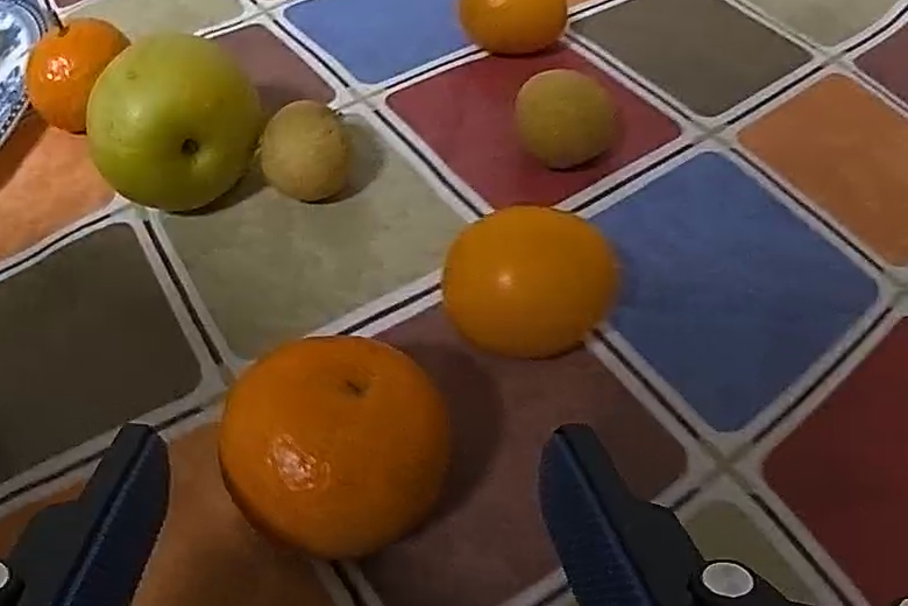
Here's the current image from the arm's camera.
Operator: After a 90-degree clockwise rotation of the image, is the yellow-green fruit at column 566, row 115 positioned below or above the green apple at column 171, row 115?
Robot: below
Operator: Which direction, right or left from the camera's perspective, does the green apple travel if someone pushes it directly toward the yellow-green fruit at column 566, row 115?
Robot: right
